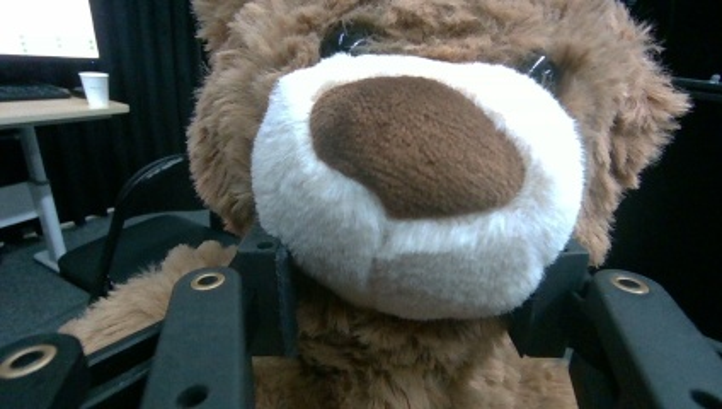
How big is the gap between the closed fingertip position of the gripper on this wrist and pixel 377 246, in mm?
44

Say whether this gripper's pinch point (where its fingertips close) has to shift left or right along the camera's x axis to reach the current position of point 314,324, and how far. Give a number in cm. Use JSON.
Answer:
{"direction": "left", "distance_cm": 2.0}

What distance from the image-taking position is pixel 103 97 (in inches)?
47.21

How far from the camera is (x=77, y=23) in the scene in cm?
131.7

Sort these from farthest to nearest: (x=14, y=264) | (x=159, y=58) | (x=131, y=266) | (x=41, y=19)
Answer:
(x=159, y=58) → (x=14, y=264) → (x=41, y=19) → (x=131, y=266)

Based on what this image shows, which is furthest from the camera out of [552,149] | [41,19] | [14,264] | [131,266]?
[14,264]

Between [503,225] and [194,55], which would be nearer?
[503,225]

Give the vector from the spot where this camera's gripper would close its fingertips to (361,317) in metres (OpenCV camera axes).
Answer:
(-0.009, 0.018, -0.030)

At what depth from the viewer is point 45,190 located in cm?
141.8

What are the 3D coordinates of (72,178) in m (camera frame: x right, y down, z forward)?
(-1.389, -0.130, 1.764)

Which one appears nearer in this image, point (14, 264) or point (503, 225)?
point (503, 225)

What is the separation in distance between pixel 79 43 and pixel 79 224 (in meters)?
0.939

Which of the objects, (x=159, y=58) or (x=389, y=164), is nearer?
(x=389, y=164)

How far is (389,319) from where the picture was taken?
0.084 m

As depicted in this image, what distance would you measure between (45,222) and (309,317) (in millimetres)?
1844

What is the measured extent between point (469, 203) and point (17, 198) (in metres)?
1.887

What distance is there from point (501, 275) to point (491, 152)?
23 mm

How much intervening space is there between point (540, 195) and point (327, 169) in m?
0.039

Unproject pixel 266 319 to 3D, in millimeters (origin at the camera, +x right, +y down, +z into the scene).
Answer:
(-20, 24, 78)

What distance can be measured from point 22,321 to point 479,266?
68.78 inches

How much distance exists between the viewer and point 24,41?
122.0 centimetres

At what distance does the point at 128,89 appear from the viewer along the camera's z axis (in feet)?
6.022

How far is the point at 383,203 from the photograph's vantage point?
2.71 inches

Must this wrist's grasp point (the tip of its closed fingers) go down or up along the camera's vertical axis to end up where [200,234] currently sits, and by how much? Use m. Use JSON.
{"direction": "down", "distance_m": 0.080}

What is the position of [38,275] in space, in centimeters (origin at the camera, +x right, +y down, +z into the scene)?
(-131.9, 28.7, 149.9)

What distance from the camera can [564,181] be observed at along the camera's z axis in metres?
0.066

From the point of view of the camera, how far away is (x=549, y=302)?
0.077m
